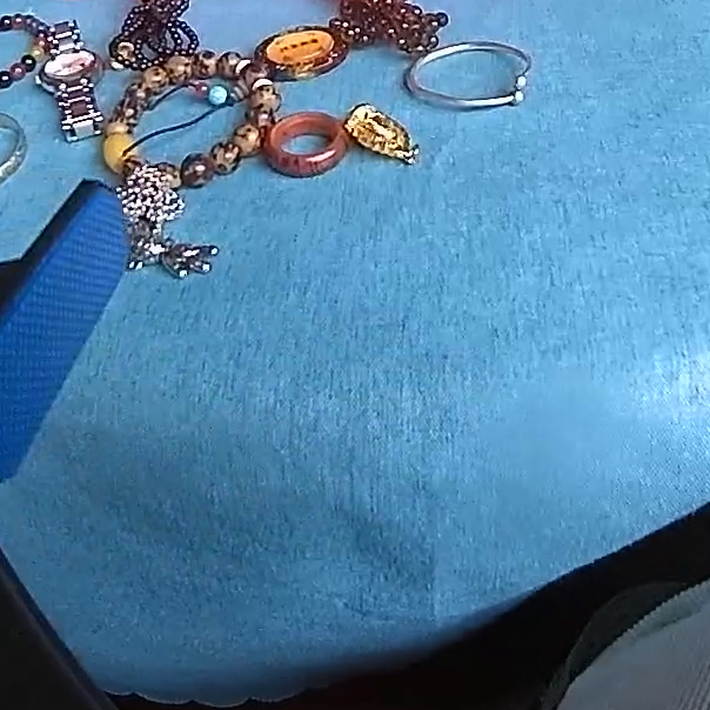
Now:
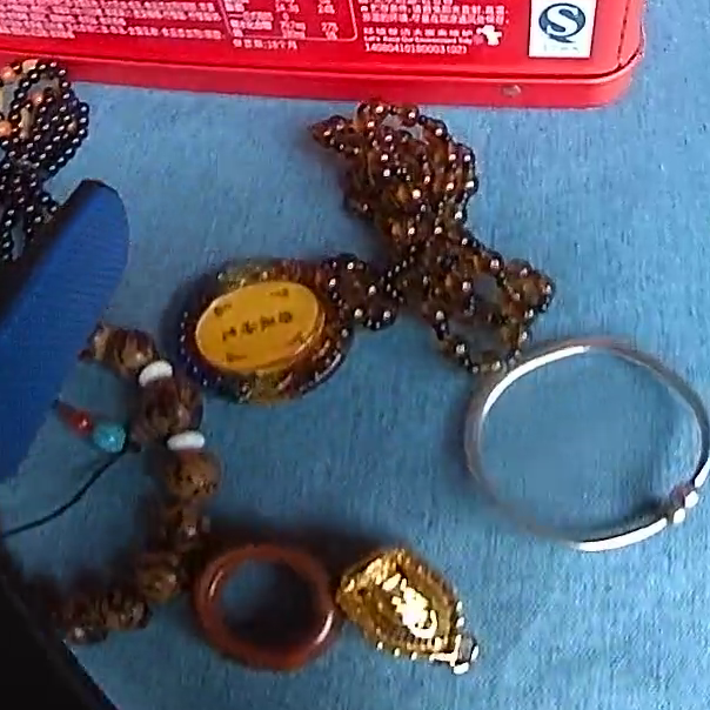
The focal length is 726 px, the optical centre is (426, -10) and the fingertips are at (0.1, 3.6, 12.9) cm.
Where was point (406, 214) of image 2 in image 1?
out of view
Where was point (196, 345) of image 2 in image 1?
[266, 56]
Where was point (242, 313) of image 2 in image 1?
[290, 41]
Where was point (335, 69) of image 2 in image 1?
out of view
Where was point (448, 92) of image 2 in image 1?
out of view
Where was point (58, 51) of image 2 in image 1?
out of view
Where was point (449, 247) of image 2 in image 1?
[395, 8]
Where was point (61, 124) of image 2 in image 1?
out of view
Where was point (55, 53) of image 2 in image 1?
out of view
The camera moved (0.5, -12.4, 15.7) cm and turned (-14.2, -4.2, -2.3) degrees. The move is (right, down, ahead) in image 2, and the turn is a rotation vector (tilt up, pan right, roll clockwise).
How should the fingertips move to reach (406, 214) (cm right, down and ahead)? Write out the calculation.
In image 1: out of view, so can't triangulate
Depth by eye ≈ 15.7 cm
Right of the camera ≈ -0.5 cm
Down from the camera ≈ 5.0 cm
From the fingertips = (right, down, depth) − fingertips = (-0.5, 5.0, 15.7) − (0.1, 3.6, 12.9) = (-0.6, 1.4, 2.8) cm
Between the fingers? no
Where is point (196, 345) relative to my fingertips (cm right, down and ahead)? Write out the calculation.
In image 1: (266, 56)
Lens distortion: too large to triangulate
Depth by eye ≈ 13.6 cm
Right of the camera ≈ -4.9 cm
Down from the camera ≈ 7.6 cm
From the fingertips = (right, down, depth) − fingertips = (-4.9, 7.6, 13.6) − (0.1, 3.6, 12.9) = (-5.0, 4.0, 0.7) cm
Between the fingers? no
